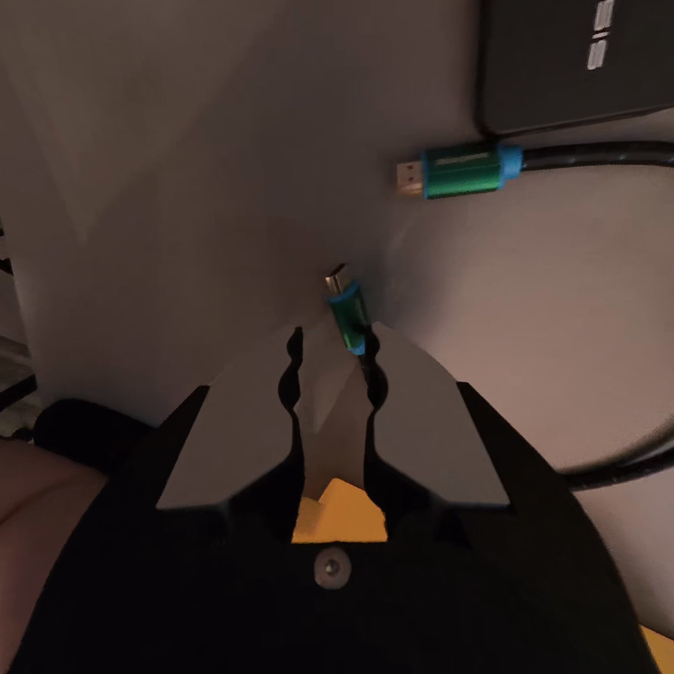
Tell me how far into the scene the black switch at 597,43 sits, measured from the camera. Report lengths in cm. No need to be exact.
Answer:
~10 cm.
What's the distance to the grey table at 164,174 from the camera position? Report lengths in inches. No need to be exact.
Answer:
~6 in.
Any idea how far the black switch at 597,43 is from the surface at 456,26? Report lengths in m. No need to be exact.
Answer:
~0.04 m.
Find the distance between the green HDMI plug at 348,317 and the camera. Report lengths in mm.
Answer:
~138 mm.
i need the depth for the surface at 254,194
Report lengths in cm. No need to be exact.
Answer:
~15 cm.
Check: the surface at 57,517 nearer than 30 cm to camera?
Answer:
Yes.
